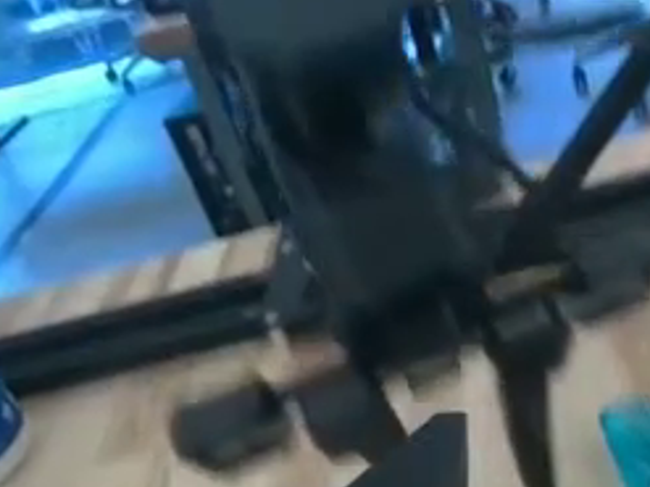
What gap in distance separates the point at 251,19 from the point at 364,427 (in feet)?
0.432

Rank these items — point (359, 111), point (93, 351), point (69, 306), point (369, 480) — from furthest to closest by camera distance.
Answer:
point (69, 306) > point (93, 351) > point (359, 111) > point (369, 480)

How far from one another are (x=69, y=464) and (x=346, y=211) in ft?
1.402

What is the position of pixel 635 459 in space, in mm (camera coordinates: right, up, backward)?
(156, -109, -406)

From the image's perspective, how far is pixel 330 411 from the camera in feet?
0.939

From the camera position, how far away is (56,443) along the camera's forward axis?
25.42 inches

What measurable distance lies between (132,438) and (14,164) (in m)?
3.865

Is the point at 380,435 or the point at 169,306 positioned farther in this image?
the point at 169,306

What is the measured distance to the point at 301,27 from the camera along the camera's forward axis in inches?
10.05

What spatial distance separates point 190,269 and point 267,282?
0.123m

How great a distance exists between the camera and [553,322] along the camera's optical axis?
0.934 feet

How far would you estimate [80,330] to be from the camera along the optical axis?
747 millimetres

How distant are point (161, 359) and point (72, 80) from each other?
166.55 inches

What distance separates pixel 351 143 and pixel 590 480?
256mm

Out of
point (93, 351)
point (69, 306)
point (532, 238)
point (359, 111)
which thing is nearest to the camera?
point (359, 111)

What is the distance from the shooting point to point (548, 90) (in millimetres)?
3042

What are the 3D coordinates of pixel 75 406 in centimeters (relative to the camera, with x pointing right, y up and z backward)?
(-18.2, -12.4, -68.1)

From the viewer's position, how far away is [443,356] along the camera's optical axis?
0.970ft

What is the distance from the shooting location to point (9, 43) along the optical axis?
180.38 inches

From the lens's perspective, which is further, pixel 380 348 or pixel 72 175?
pixel 72 175

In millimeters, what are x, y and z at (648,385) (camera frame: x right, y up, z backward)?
(190, -84, -475)

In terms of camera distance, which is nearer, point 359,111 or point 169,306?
point 359,111

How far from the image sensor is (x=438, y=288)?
28.0 centimetres
